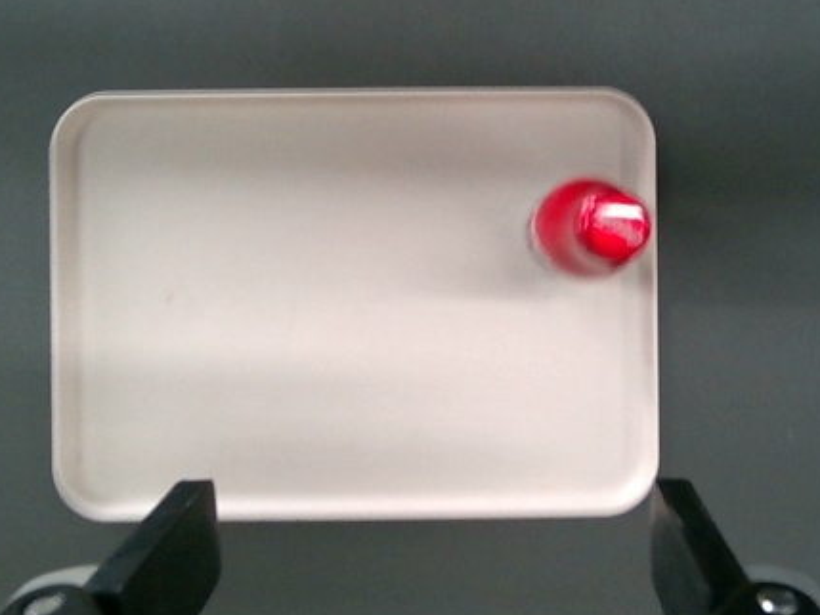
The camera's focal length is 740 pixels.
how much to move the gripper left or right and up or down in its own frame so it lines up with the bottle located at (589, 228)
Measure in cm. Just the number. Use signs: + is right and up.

(5.8, 3.8)

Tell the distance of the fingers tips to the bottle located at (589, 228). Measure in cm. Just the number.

17.8

